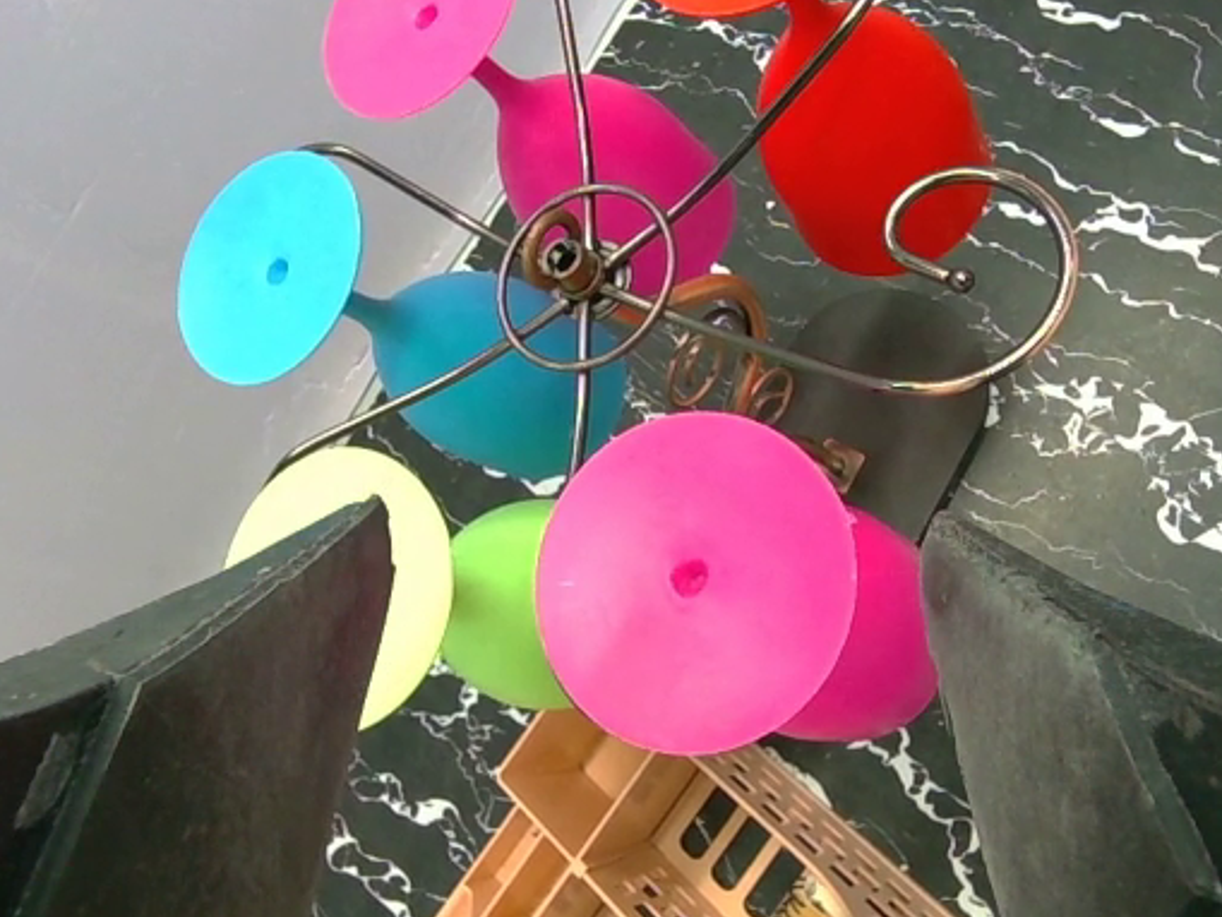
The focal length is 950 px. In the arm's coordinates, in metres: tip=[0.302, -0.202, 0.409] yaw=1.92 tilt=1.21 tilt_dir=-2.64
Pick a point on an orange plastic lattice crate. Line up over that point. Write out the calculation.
Orange plastic lattice crate: pixel (635, 867)
Going straight down, the gripper lands at: (762, 579)
Offset right in the image ~ -0.159 m
Offset up in the image ~ -0.107 m
Image right, in the arm's axes = (cos(yaw), sin(yaw)) = (cos(1.92), sin(1.92)) = (-0.342, 0.940)
Image up, in the arm's axes = (-sin(yaw), cos(yaw)) = (-0.940, -0.342)
Move = offset right * image right + offset up * image up = -0.159 * (-0.342, 0.940) + (-0.107) * (-0.940, -0.342) = (0.155, -0.113) m
Goal = tip + move = (0.302, -0.202) + (0.155, -0.113) = (0.457, -0.315) m
Length of the move = sqrt(0.155**2 + (-0.113)**2) = 0.192 m
Lined up already (within 0.02 m)? 0.192 >= 0.02, so no
